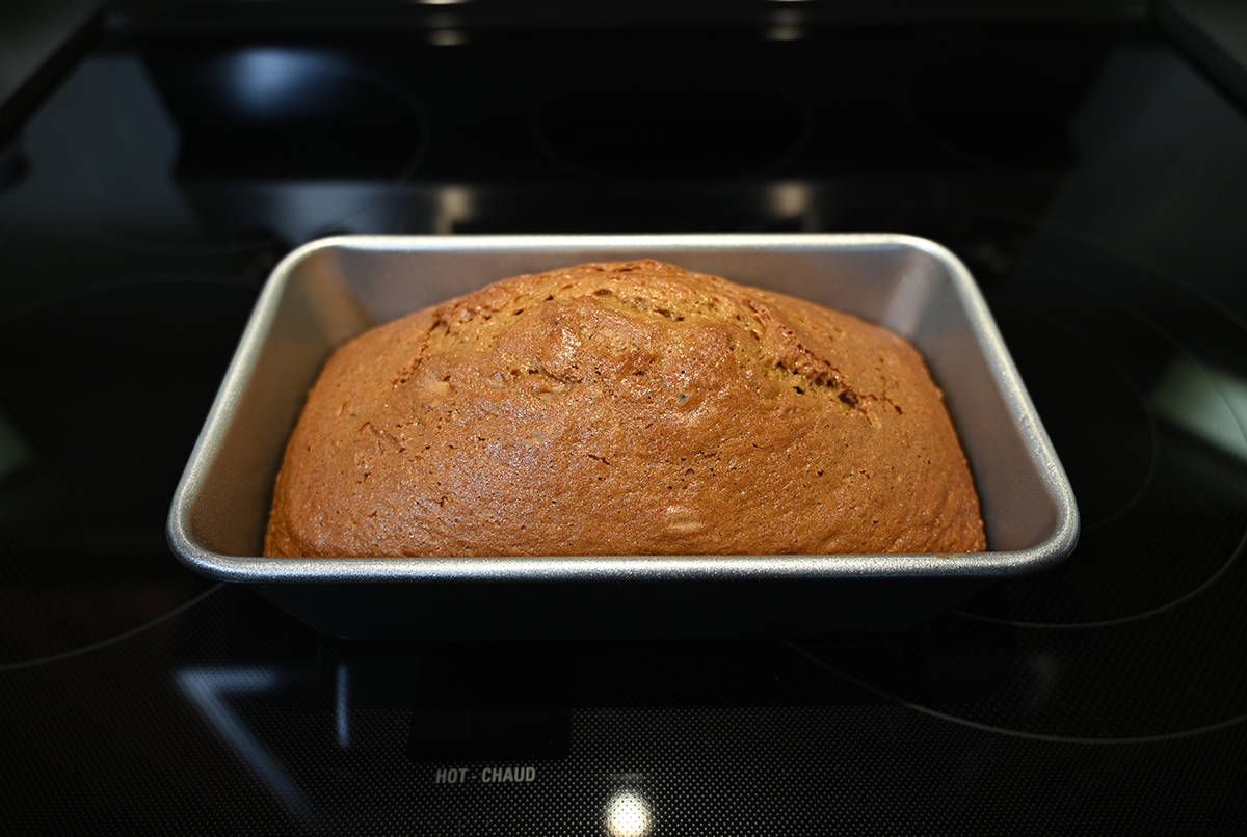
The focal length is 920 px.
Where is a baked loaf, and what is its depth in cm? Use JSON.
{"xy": [624, 430], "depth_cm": 25.8}
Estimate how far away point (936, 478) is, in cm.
27.2
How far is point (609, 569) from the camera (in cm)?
22.8
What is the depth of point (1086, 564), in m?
0.29
